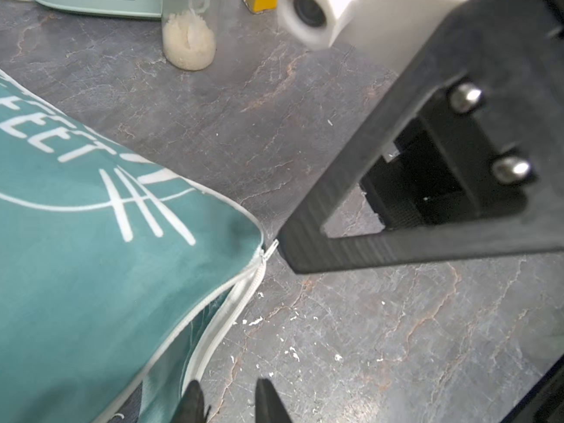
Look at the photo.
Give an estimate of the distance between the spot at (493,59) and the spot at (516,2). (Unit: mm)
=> Roughly 12 millimeters.
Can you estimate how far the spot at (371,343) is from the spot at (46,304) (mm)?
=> About 268 millimeters apart.
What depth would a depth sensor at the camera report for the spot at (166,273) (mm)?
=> 117 millimeters or so.
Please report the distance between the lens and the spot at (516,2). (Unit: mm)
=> 83 millimeters.
